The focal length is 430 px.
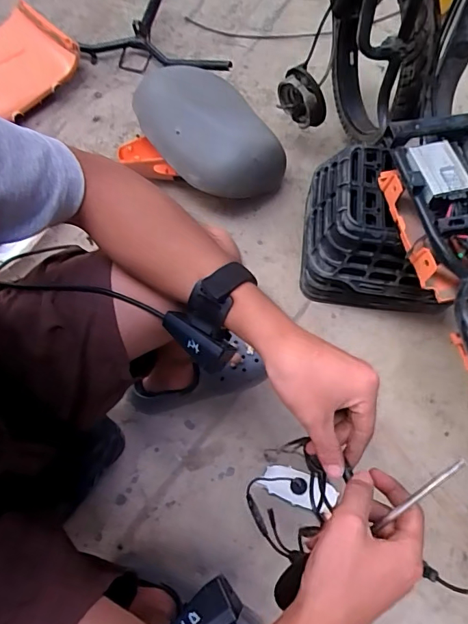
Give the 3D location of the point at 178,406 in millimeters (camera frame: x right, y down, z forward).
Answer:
(-104, 176, 812)

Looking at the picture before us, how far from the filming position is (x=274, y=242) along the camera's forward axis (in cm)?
94.7

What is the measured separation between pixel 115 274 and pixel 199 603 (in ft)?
0.94

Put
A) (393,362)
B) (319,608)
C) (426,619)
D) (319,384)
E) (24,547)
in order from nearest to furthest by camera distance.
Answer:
(319,608) < (319,384) < (24,547) < (426,619) < (393,362)

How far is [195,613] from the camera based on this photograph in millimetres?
302

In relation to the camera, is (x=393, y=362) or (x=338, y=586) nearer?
(x=338, y=586)

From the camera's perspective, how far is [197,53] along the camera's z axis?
43.99 inches

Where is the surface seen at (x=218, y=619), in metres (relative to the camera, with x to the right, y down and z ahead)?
(-0.011, 0.211, 0.298)

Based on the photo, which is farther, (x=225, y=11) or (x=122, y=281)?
(x=225, y=11)

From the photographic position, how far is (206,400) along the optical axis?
0.82 meters

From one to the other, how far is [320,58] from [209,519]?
1.08m

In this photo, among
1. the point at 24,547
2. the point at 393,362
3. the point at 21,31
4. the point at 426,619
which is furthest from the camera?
the point at 21,31

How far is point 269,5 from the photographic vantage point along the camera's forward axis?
114.6 centimetres

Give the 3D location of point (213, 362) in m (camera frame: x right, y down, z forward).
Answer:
(-0.019, 0.046, 0.393)

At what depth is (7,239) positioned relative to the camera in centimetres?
35.3

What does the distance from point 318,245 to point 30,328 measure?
512 mm

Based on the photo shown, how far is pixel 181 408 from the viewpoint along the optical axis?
812mm

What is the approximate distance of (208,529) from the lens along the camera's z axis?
73.8 centimetres

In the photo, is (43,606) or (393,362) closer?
(43,606)

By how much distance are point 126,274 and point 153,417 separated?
0.45 metres

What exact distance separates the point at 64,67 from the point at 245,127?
1.656 ft

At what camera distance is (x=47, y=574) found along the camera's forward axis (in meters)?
0.40

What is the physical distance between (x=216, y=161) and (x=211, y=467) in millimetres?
575
